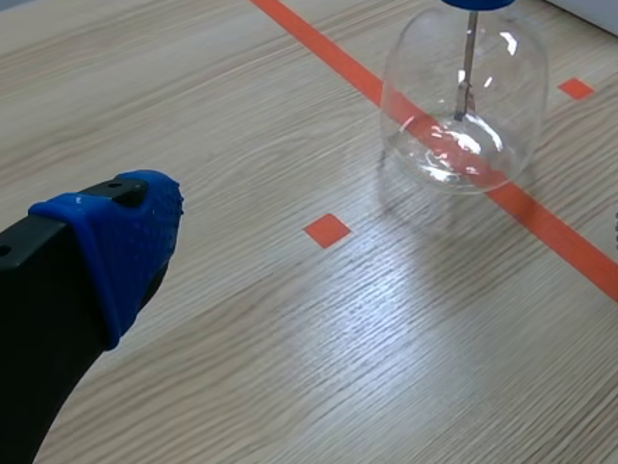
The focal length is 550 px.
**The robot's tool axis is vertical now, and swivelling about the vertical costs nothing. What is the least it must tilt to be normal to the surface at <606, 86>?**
0 deg

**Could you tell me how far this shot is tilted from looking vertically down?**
38 deg

